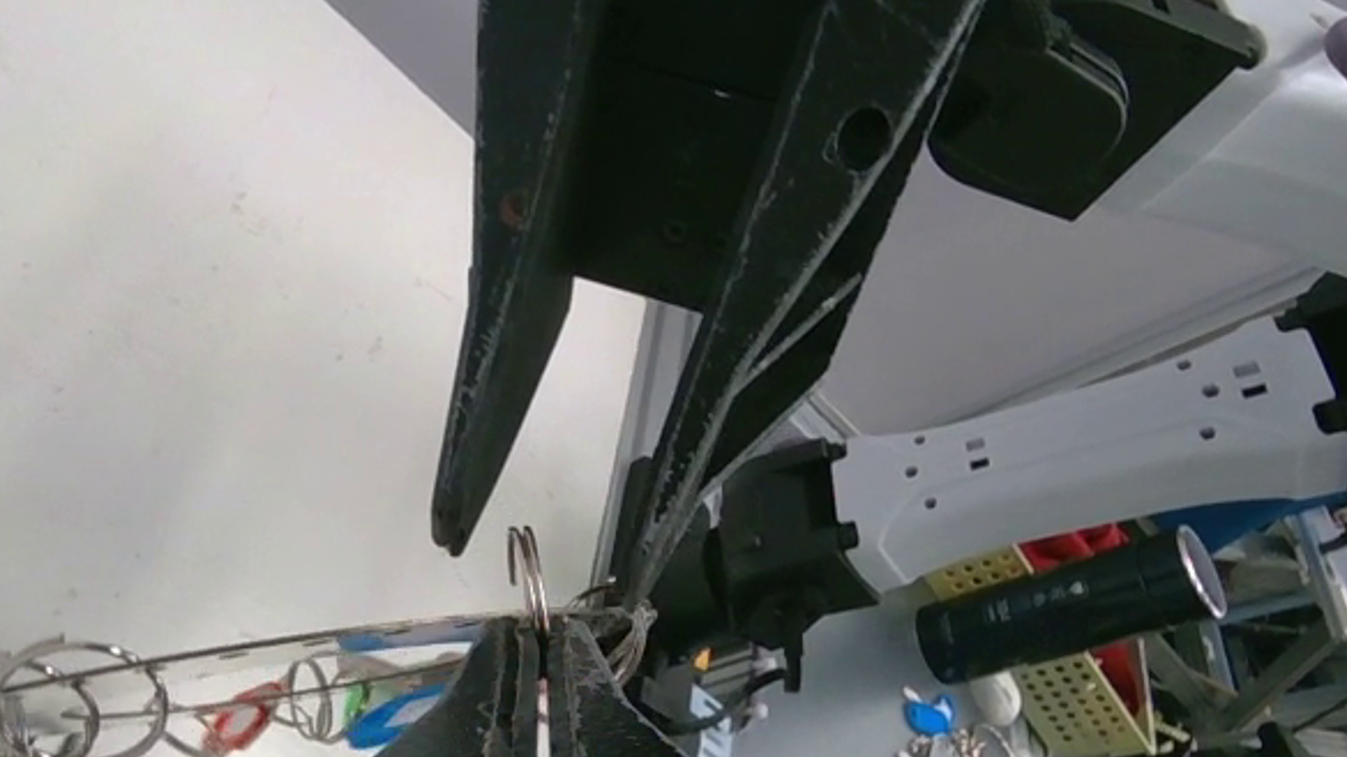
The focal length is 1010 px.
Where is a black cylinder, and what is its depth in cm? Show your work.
Location: (1142, 589)
Edge pixels: (1058, 567), (1080, 652)
Apparent span = √((1080 − 1058)² + (652 − 567)²) = 88 px
Actual span ≈ 6.6 cm
Distance from the camera = focal length × actual span / apparent span = 1010 × 6.6 / 88 = 75.8 cm
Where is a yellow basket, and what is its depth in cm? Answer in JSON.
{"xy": [1082, 718], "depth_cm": 88.4}
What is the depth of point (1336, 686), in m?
2.817
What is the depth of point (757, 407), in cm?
19.7
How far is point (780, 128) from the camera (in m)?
0.153
